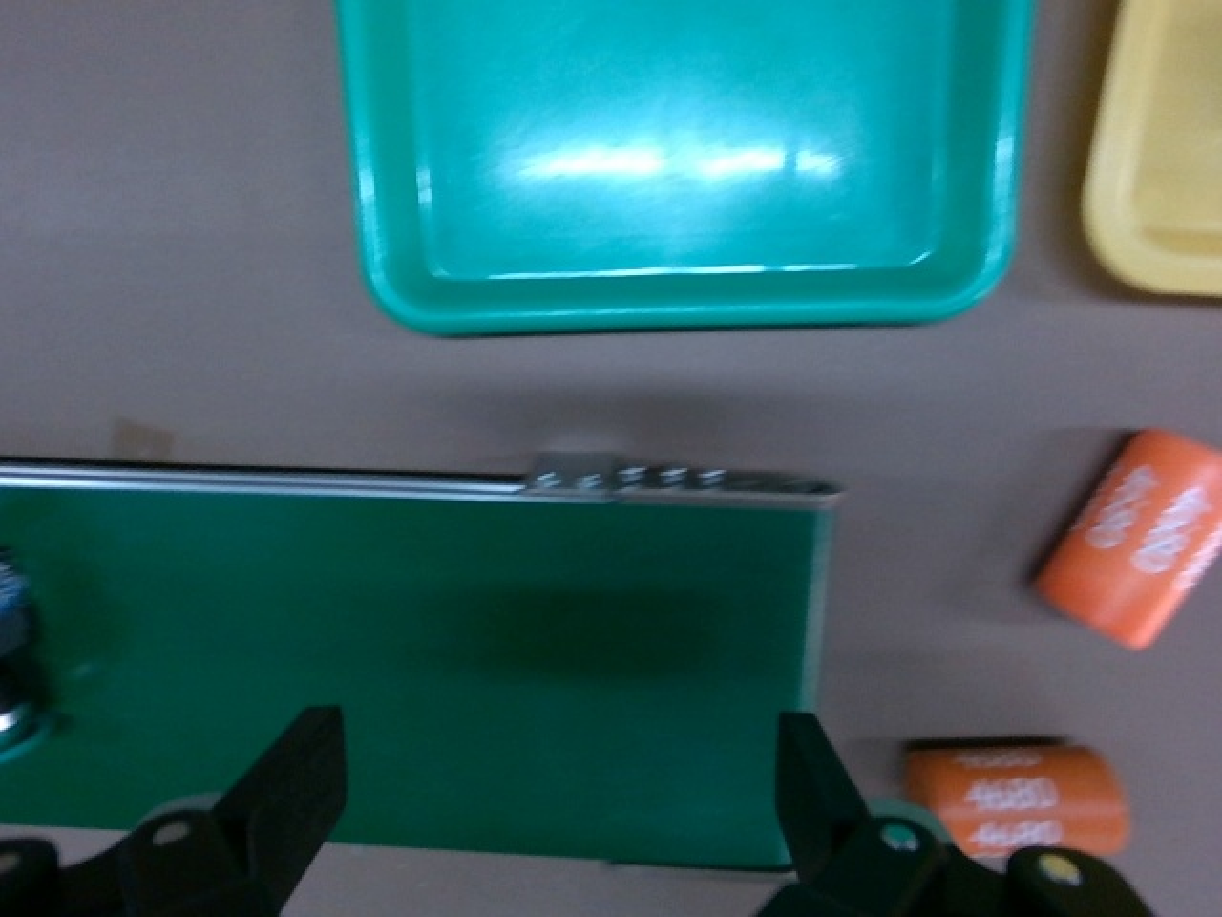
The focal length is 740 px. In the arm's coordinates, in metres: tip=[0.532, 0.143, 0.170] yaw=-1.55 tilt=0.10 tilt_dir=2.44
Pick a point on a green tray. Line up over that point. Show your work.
Green tray: at (678, 153)
Spot straight below the gripper: (603, 570)
Offset right in the image ≈ 0.028 m
Offset up in the image ≈ 0.154 m
Image right, in the arm's axes = (cos(yaw), sin(yaw)) = (cos(-1.55), sin(-1.55)) = (0.021, -1.000)
Image up, in the arm's axes = (-sin(yaw), cos(yaw)) = (1.000, 0.021)
Move = offset right × image right + offset up × image up = 0.028 × (0.021, -1.000) + 0.154 × (1.000, 0.021) = (0.155, -0.025) m
Goal = tip + move = (0.532, 0.143) + (0.155, -0.025) = (0.687, 0.118) m
Distance to move = √(0.155² + (-0.025)²) = 0.157 m
Already lined up (within 0.02 m)? 0.157 ≥ 0.02, so no
